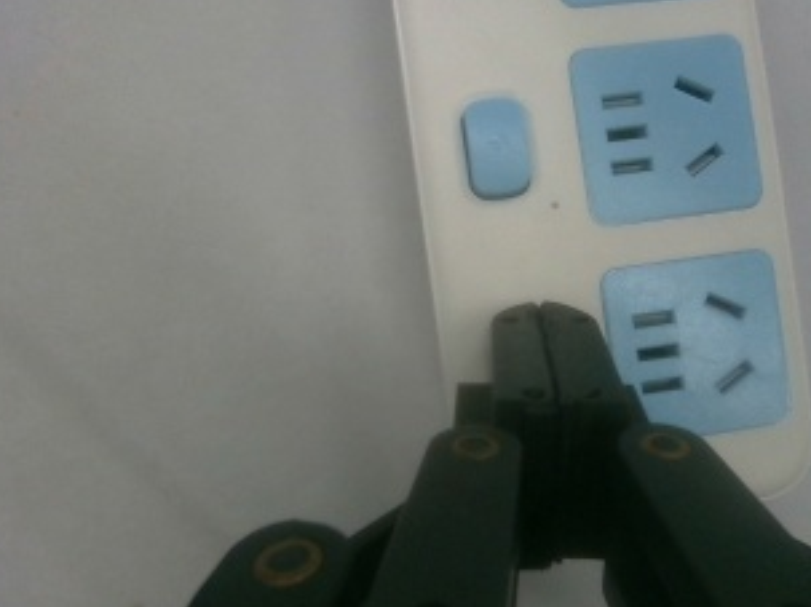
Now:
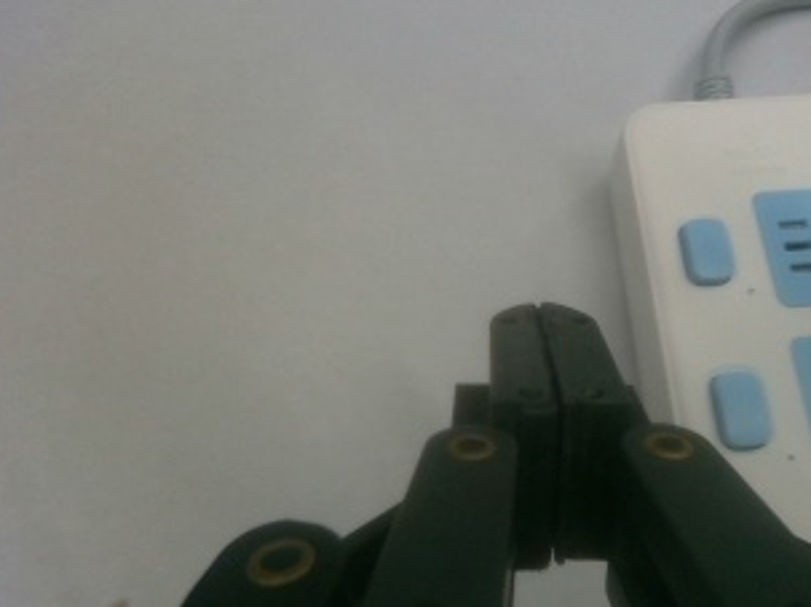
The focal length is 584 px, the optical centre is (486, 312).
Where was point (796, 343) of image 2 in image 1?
[576, 58]
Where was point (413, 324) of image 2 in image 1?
[114, 69]
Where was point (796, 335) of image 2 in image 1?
[577, 47]
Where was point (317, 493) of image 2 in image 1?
[18, 292]
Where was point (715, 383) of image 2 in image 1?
[466, 116]
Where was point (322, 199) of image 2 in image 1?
out of view
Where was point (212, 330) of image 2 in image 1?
out of view
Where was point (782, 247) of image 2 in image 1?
out of view
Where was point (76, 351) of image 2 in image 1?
out of view
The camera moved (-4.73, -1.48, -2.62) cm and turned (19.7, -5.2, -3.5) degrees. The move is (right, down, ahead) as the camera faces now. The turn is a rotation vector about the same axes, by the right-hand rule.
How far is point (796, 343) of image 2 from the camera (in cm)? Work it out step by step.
In image 1: (576, 58)
Lens distortion: small
Corrected for the turn = (576, 58) rotated by (-19.7, 5.2, 3.5) degrees = (631, 278)
Disparity in x = 631 − 796 = -165 px
Pixels from centre = 631 − 486 = 145 px
Depth = (focal length × move right − pixels from centre × move ahead) / disparity = (584 × (-4.73) − 145 × (-2.62)) / (-165) = (-2762.32 − (-379.9)) / (-165) = -2382.42 / (-165) = 14.4 cm
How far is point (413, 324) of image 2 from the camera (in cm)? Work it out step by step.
In image 1: (114, 69)
Lens distortion: small
Corrected for the turn = (114, 69) rotated by (-19.7, 5.2, 3.5) degrees = (218, 271)
Disparity in x = 218 − 413 = -195 px
Pixels from centre = 218 − 486 = -268 px
Depth = (focal length × move right − pixels from centre × move ahead) / disparity = (584 × (-4.73) − (-268) × (-2.62)) / (-195) = (-2762.32 − 702.16) / (-195) = -3464.48 / (-195) = 17.8 cm
